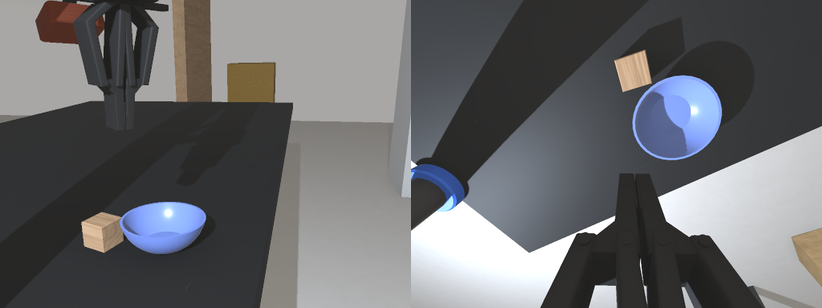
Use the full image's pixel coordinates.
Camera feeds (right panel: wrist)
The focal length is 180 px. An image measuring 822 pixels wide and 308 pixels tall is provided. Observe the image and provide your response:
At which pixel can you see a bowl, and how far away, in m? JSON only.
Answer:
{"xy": [677, 118], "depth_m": 0.232}

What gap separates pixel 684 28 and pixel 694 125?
0.108 m

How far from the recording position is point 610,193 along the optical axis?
301 millimetres

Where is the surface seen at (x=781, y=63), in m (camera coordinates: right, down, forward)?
(0.186, -0.102, 0.201)

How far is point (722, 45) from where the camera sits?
0.197m

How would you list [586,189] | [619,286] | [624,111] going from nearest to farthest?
1. [619,286]
2. [624,111]
3. [586,189]

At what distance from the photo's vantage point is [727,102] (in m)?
0.223

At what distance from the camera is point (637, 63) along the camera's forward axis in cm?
18.1

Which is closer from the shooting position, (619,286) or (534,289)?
(619,286)

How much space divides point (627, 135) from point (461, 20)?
23.4cm

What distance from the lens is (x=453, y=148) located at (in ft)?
0.918

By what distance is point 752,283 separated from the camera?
1469 millimetres

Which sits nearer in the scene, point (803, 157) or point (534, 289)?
point (803, 157)

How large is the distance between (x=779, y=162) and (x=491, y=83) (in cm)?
128.0

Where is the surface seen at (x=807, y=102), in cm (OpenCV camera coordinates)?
(23.3, -6.2, 21.8)

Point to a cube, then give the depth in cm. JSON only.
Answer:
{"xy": [633, 70], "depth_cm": 18.5}

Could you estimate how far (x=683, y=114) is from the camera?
0.230 m

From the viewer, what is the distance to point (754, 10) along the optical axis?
18.1cm

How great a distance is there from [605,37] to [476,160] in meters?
0.270
